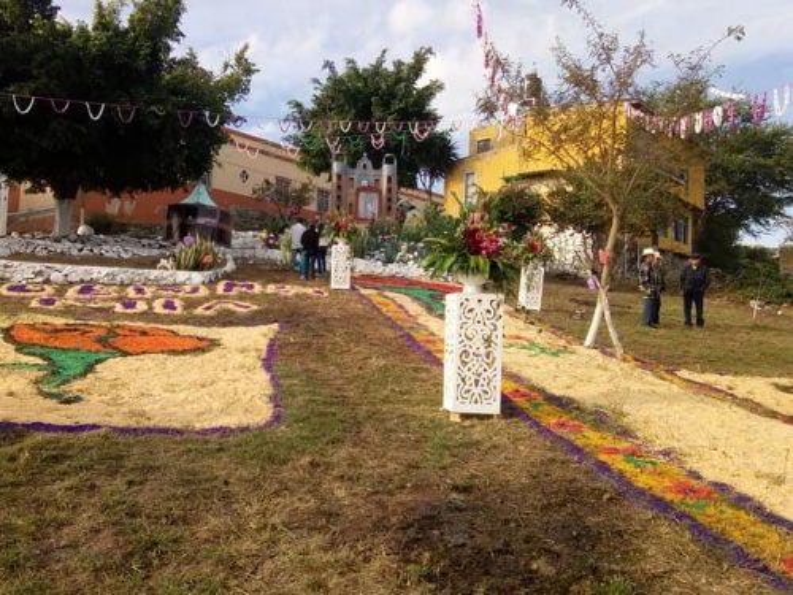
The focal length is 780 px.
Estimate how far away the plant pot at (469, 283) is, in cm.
744.1
